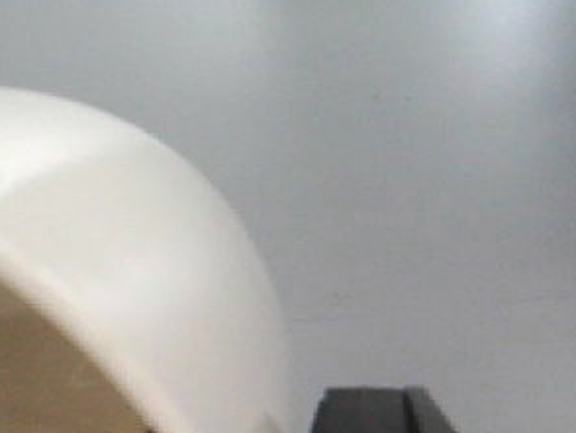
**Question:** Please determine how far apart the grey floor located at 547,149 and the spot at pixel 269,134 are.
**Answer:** 0.49 m

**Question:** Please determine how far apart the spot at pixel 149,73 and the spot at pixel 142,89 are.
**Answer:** 0.05 m

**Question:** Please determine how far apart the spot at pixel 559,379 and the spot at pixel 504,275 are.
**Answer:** 0.20 m

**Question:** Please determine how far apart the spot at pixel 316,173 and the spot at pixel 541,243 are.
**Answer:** 0.40 m

